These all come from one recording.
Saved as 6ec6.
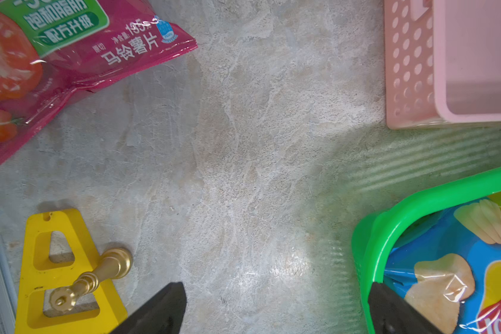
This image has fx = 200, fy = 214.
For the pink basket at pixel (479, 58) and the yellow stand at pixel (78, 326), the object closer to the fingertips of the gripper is the yellow stand.
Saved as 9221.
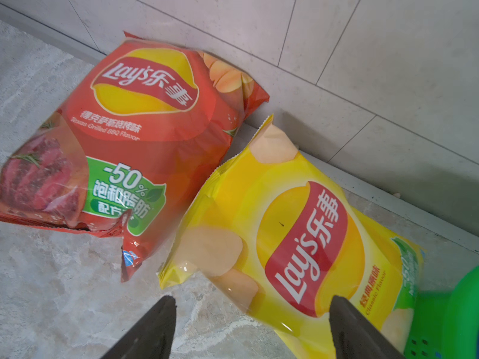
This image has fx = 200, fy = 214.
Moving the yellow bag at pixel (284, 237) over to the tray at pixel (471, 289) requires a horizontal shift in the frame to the right.
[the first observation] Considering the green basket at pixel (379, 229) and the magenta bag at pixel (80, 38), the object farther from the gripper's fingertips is the magenta bag.
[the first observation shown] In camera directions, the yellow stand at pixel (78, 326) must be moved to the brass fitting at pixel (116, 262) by 0.037 m right, 0.059 m up and 0.002 m forward.
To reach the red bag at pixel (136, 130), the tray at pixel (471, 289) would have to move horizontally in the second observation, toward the left.
